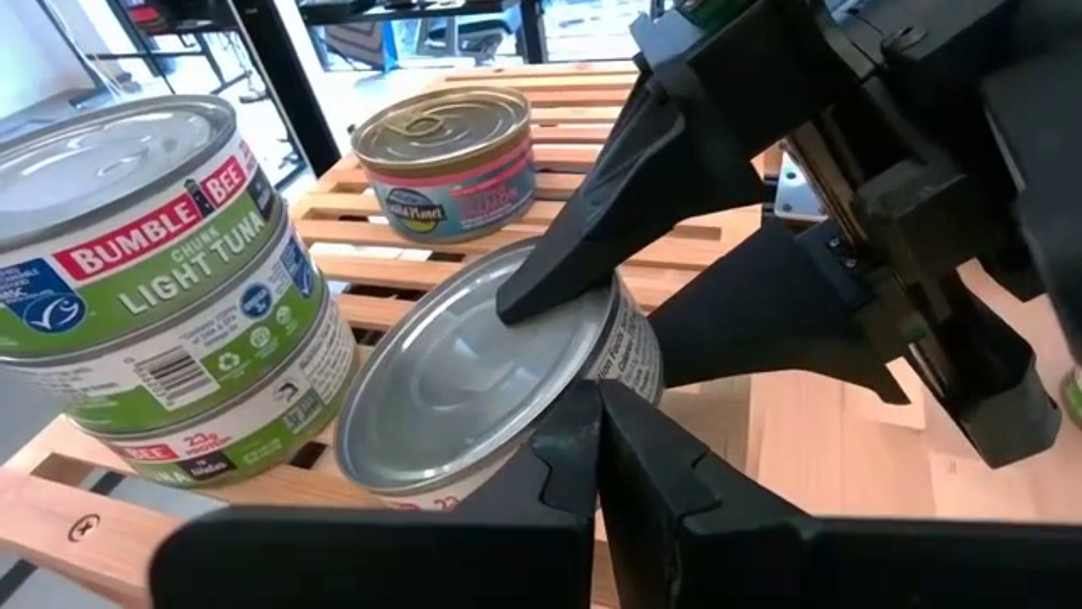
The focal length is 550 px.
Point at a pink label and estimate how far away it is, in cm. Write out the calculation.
Pixel: (487, 195)
Edge pixels: (384, 211), (535, 181)
Size in pixels = √((535 − 384)² + (211 − 181)²) = 154 px
True size ≈ 7.4 cm
Depth = focal length × true size / size in pixels = 550 × 7.4 / 154 = 26.4 cm
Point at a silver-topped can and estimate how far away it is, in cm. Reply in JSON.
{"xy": [482, 381], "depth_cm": 13.0}
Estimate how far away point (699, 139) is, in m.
0.106
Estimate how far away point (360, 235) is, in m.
0.278
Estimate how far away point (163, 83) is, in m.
3.367
